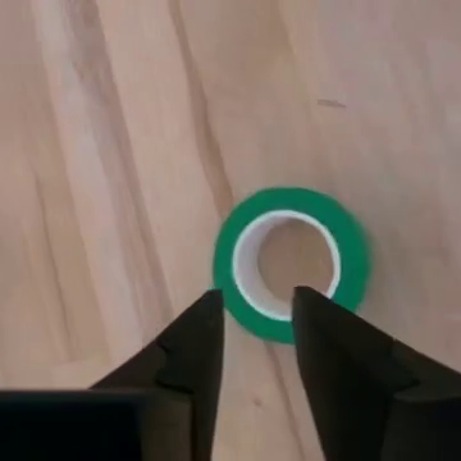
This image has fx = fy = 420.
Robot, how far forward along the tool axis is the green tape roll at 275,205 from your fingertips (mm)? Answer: Estimated 63 mm.
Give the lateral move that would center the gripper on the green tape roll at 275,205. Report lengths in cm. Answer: Maybe 1.3 cm right.
